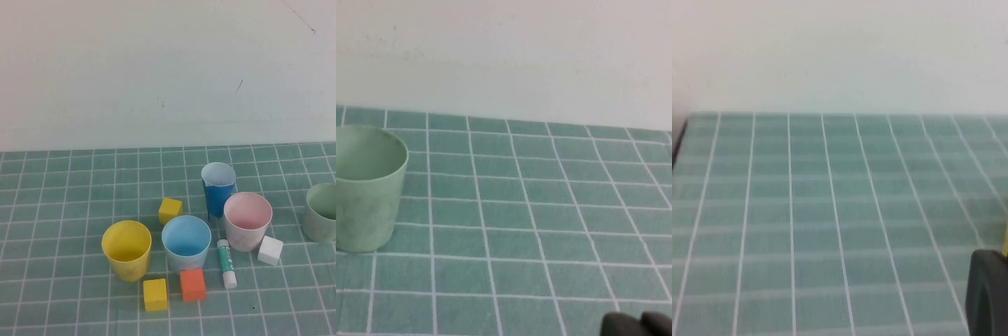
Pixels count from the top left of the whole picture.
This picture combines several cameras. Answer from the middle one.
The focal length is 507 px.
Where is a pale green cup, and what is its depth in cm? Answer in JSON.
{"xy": [358, 184], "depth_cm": 36.7}
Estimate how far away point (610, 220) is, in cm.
50.7
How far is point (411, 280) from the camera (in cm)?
42.0
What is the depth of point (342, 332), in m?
0.374
